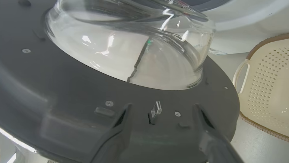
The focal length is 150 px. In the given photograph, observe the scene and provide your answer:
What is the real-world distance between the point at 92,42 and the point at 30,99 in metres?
0.10

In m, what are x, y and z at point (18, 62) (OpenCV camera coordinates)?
(-0.119, -0.018, 0.150)

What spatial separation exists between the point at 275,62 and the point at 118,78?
1.440ft

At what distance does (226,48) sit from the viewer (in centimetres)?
60.1

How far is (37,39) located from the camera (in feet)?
0.59

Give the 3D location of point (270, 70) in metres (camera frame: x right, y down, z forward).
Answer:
(0.353, -0.032, 0.382)

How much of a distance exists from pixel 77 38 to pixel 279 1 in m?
0.38

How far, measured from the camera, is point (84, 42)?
0.19 m

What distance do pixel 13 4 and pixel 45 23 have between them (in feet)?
0.17

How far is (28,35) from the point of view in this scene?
182mm

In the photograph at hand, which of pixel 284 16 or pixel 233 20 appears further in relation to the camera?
pixel 233 20

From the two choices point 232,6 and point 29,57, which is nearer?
point 29,57

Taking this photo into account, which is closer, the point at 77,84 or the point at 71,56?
the point at 77,84

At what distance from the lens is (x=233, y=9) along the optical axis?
0.36 m

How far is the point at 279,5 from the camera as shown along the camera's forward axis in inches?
11.34

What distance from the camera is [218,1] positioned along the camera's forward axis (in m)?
0.37

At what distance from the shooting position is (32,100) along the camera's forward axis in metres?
0.13

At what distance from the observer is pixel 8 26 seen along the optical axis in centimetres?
18.0

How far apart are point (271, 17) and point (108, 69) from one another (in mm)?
393

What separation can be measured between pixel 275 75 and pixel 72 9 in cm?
49.2

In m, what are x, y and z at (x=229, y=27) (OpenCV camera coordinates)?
(0.252, -0.160, 0.431)

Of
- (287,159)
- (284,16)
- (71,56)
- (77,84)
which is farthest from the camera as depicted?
(287,159)

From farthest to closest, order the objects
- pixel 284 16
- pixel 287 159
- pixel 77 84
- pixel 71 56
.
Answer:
pixel 287 159
pixel 284 16
pixel 71 56
pixel 77 84
